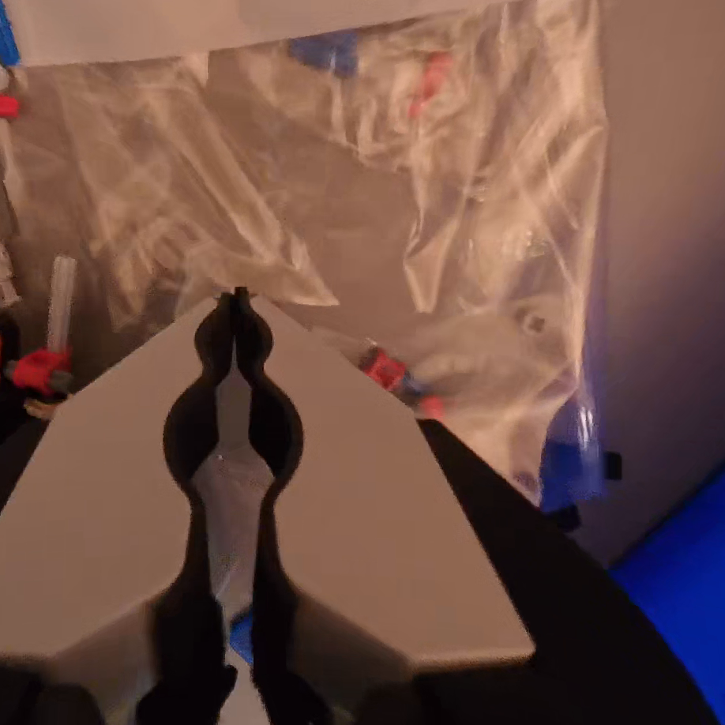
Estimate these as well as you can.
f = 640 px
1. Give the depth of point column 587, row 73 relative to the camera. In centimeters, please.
around 16.1 cm
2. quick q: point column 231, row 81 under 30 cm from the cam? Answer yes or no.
yes
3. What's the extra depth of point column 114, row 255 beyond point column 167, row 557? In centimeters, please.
around 8.0 cm
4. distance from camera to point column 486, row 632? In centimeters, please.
around 7.0 cm
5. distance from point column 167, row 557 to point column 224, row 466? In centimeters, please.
around 10.0 cm
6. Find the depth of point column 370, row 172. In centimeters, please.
around 15.3 cm
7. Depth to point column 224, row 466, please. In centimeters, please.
around 16.8 cm
